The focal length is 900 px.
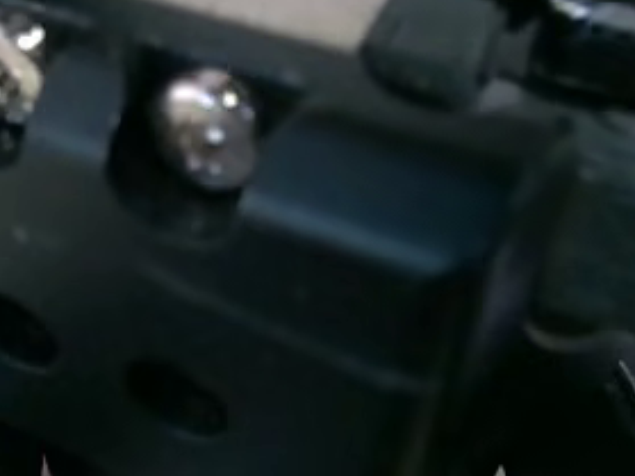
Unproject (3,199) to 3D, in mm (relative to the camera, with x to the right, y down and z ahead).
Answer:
(-17, -2, 46)

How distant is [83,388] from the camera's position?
0.053m

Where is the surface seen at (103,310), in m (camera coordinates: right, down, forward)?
(-0.012, 0.004, 0.049)

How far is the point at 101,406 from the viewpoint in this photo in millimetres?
54

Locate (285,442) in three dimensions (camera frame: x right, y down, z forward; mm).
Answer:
(-2, 11, 51)

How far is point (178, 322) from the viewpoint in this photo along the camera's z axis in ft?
0.157

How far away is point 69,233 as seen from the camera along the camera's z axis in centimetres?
4.6

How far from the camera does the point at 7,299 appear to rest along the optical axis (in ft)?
0.175

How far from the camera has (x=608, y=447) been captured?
70 millimetres

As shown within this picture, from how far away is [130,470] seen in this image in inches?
2.25

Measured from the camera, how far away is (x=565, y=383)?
75mm

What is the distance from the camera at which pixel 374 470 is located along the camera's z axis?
0.165 ft
